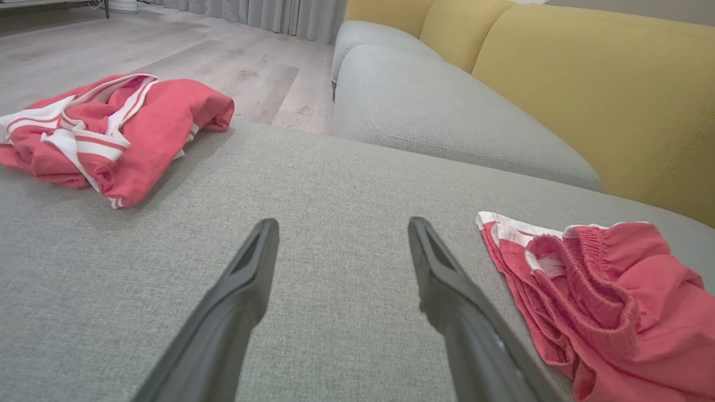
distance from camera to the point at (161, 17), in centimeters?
271 centimeters from the camera.

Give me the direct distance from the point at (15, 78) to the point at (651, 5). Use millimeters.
Best guess: 2328 millimeters.

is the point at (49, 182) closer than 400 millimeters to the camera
Yes.

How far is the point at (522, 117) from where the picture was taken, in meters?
Close to 0.88 meters.

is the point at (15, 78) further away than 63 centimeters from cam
Yes.

